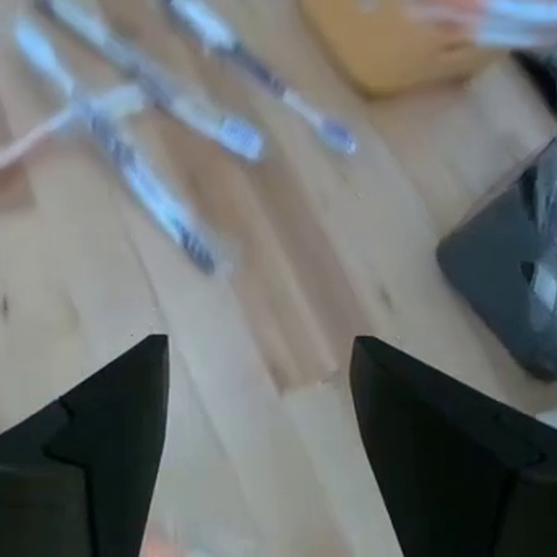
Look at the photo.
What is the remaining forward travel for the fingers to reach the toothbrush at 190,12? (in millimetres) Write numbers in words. three hundred twenty-nine millimetres
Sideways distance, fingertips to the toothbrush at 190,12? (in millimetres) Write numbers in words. twenty-seven millimetres to the left
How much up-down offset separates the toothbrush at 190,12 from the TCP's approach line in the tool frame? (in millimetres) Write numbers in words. ninety-four millimetres up
